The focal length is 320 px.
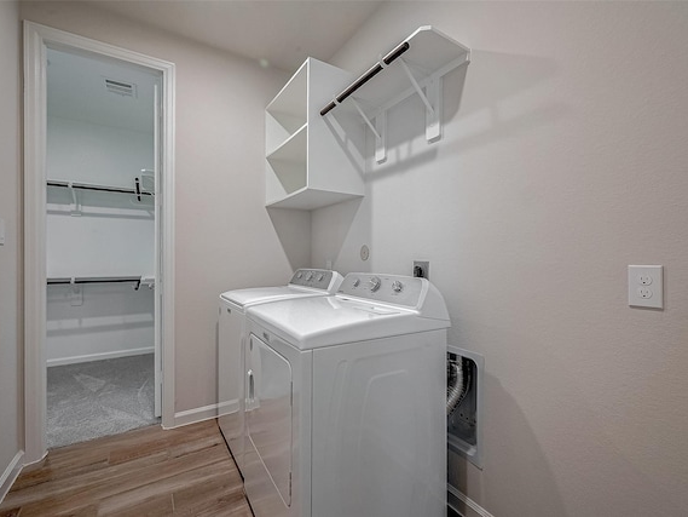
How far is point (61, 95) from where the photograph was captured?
2802mm

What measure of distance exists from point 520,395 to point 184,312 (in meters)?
1.98

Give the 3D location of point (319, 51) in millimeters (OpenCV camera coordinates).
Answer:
(-175, -1496, 2298)

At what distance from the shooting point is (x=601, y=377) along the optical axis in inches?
38.0

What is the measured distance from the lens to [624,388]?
92cm

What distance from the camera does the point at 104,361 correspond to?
3298 mm

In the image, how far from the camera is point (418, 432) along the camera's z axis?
1.20 metres

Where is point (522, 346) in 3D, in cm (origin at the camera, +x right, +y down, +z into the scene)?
(66, 32, 117)

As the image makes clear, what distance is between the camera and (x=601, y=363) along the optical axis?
0.96 meters

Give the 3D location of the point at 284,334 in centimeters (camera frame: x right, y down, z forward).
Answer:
(-20, 26, 107)

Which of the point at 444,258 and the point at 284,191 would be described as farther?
the point at 284,191

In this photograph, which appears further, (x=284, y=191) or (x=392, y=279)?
(x=284, y=191)

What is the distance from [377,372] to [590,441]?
2.22ft

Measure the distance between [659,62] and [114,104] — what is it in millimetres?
3808

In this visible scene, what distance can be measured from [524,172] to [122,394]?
3127mm

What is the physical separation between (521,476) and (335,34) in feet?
8.45

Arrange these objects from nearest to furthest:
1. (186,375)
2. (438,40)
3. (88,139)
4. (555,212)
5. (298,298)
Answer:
1. (555,212)
2. (438,40)
3. (298,298)
4. (186,375)
5. (88,139)

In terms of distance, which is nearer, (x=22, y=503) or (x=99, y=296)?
(x=22, y=503)

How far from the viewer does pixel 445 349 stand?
50.6 inches

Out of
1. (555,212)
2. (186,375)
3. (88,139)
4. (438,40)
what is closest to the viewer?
(555,212)

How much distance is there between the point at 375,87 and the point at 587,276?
4.26ft

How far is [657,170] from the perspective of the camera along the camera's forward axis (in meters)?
0.86

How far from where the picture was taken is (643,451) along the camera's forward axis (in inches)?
34.7
